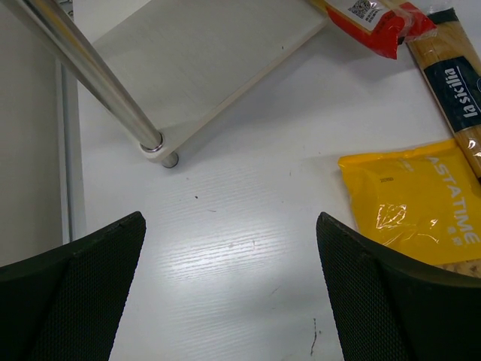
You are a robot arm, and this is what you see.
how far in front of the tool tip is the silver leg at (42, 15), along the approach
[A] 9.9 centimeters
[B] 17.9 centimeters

A

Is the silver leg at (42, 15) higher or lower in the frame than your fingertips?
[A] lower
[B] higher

B

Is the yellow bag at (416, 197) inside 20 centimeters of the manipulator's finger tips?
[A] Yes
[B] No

B

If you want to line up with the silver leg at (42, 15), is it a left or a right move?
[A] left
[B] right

A

